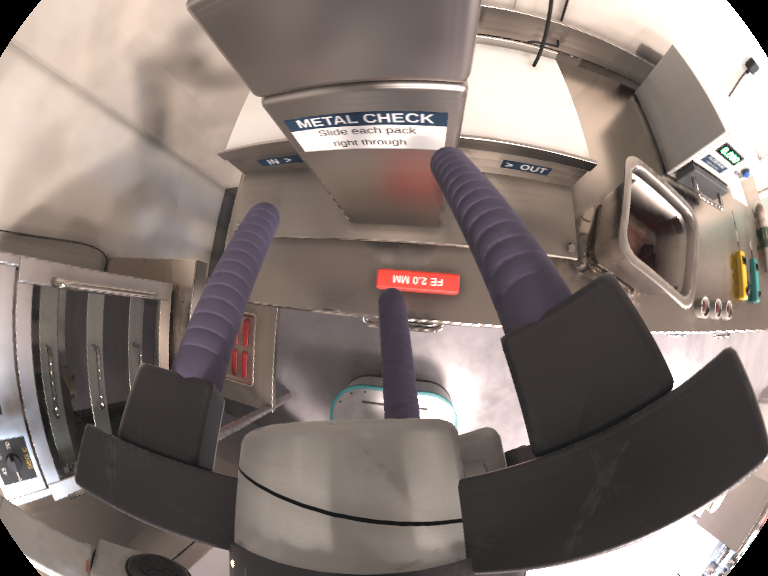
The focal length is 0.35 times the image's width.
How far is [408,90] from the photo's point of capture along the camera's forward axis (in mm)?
112

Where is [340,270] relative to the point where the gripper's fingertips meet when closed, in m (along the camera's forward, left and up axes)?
(0.214, 0.048, -0.009)

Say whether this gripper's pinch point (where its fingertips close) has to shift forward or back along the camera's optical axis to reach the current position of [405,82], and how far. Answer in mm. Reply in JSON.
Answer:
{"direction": "back", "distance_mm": 28}

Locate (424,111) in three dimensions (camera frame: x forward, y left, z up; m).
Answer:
(0.127, -0.022, 0.098)

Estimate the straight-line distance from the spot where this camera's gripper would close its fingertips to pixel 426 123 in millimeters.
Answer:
73

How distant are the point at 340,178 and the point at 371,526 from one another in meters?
0.235

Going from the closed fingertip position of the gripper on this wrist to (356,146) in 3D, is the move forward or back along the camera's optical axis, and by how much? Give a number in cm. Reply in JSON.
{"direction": "forward", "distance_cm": 3.2}

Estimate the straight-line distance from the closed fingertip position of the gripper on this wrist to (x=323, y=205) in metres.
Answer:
0.248

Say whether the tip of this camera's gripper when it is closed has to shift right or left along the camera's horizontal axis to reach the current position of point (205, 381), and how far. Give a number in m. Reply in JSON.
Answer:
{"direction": "left", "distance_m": 0.037}

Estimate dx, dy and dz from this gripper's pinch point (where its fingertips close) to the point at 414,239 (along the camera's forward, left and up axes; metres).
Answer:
(0.200, -0.048, 0.029)

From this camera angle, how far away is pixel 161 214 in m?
0.908

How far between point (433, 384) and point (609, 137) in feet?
3.419

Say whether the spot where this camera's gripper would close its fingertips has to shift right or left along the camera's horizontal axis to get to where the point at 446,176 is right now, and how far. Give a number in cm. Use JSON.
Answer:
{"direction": "right", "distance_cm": 3.1}

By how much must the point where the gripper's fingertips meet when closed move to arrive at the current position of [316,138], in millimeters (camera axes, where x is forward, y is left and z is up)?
(23, 37, 69)

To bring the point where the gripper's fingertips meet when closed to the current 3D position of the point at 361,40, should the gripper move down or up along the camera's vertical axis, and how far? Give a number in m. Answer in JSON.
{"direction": "up", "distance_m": 0.073}

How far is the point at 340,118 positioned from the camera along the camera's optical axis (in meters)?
0.138

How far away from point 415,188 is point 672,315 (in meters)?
0.492

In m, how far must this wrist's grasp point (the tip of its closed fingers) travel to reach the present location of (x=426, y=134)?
0.073

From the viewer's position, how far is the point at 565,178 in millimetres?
295

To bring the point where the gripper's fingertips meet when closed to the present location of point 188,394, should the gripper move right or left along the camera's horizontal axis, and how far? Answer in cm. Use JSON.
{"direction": "left", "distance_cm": 4.0}
